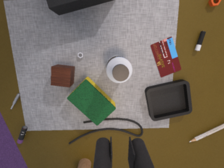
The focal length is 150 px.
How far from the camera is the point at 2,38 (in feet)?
1.118

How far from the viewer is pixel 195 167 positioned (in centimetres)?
44.4

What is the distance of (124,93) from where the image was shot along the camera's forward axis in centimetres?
38.1

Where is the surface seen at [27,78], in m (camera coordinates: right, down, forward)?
(-0.215, -0.014, 0.364)

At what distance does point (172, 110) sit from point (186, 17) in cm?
23.0

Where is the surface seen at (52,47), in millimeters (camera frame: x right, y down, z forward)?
(-144, -88, 348)

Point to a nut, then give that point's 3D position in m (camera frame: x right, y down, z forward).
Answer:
(78, 53), at (-0.079, -0.072, 0.347)

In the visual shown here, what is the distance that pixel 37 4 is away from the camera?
1.066 ft

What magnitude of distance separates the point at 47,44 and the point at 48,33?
2.4 cm

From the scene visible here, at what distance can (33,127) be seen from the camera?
397mm

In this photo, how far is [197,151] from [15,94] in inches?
20.87

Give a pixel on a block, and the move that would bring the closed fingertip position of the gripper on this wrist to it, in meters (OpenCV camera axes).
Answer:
[62, 75], offset (-0.115, -0.063, 0.220)

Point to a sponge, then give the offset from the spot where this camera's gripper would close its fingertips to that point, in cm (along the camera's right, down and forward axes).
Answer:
(92, 101), offset (-5.2, -0.3, 24.0)

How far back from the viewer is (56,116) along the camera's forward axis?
391 millimetres

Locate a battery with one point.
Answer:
(200, 41)

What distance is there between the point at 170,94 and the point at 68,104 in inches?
10.50

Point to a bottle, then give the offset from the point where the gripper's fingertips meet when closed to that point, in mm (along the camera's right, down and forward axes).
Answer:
(118, 69), offset (6, -70, 156)

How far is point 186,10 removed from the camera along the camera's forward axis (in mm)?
340

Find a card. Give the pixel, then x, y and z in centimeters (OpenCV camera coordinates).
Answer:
(165, 57), at (13.1, -6.5, 36.1)

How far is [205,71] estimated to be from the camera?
1.231 ft
